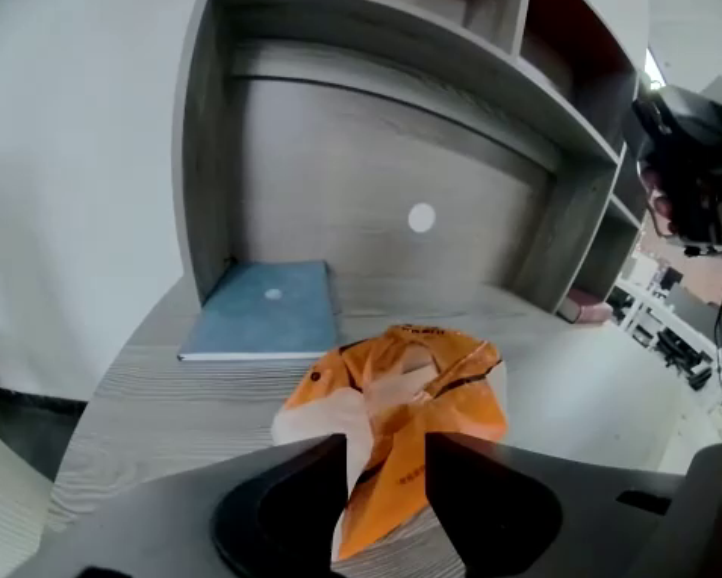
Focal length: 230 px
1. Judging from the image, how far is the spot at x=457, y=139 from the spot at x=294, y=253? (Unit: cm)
about 32.1 centimeters
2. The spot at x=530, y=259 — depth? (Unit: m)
about 0.457 meters
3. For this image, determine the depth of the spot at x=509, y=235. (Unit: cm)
about 43.4 centimeters
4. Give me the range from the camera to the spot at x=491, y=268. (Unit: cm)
about 46.6 centimeters
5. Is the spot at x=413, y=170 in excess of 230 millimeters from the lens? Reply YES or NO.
YES
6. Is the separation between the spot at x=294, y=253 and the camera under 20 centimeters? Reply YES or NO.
NO
